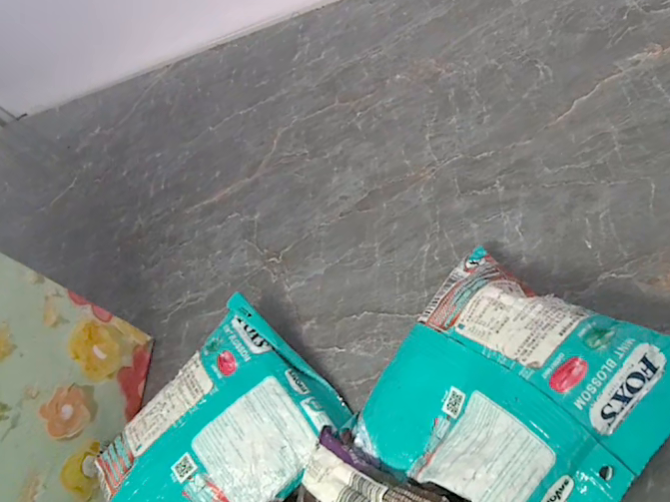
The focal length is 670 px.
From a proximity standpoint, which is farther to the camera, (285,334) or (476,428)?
(285,334)

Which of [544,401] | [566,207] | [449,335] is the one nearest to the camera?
[544,401]

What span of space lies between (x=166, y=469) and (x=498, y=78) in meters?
0.316

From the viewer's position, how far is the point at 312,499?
34.3 centimetres

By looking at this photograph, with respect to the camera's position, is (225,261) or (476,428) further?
(225,261)

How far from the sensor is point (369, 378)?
0.403 metres

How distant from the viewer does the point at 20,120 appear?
2.979ft

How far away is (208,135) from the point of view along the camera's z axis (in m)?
0.639

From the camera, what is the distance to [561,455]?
262mm

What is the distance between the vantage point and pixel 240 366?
42.2 cm

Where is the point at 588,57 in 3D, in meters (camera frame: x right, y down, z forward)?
(0.166, -0.118, 0.419)

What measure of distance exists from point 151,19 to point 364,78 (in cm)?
31.2

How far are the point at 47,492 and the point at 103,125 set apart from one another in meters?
0.439

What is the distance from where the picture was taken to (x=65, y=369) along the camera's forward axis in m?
0.447

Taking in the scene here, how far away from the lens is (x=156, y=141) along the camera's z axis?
691 mm

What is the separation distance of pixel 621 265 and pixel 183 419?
0.876ft

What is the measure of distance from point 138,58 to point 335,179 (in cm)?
38.1

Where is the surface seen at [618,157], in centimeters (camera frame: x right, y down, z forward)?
(16.6, -5.1, 37.0)

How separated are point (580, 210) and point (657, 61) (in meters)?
0.104

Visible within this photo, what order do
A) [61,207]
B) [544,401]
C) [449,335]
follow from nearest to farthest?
[544,401], [449,335], [61,207]

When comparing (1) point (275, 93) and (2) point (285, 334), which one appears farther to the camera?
(1) point (275, 93)

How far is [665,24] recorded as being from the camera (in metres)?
0.395

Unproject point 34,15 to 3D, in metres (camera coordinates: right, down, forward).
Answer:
(-0.312, -0.235, 0.795)
